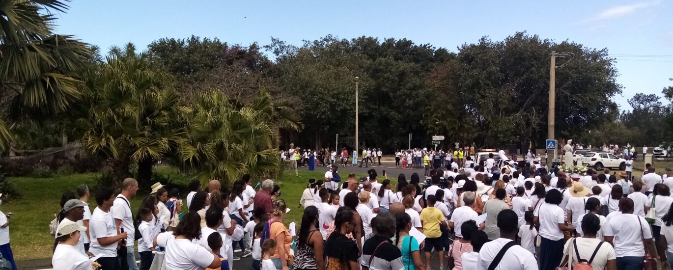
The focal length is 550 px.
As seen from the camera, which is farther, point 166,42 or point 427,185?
point 166,42

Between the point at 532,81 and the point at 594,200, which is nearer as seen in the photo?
the point at 594,200

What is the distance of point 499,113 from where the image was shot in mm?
44000

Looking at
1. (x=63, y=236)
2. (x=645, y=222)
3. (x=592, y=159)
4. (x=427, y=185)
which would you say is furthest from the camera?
(x=592, y=159)

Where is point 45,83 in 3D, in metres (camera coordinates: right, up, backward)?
(-7.36, 1.30, -13.81)

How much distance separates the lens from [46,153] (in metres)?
25.0

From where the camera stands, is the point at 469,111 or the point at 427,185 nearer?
the point at 427,185

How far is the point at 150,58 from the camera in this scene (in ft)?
59.1

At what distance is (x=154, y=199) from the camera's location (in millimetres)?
7695

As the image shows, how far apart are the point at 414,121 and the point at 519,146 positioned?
10.1m

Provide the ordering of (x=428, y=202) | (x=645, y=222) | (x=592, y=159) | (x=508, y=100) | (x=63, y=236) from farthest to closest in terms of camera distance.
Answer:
(x=508, y=100) > (x=592, y=159) > (x=428, y=202) > (x=645, y=222) > (x=63, y=236)

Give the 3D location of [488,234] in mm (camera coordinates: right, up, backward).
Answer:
(2150, -1407, -7707)

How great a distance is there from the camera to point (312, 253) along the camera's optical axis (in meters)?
5.94

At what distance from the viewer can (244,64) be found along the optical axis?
45.0 m

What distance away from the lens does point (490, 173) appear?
16609 mm

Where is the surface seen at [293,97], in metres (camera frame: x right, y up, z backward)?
(-3.23, 2.79, -40.53)

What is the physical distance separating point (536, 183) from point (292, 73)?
37.7m

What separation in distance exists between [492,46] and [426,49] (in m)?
13.0

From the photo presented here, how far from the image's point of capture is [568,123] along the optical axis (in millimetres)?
46031

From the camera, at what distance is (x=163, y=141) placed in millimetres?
15367

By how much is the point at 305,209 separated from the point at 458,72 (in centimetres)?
4155

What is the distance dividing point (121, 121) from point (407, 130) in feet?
134

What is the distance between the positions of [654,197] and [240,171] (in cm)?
1010
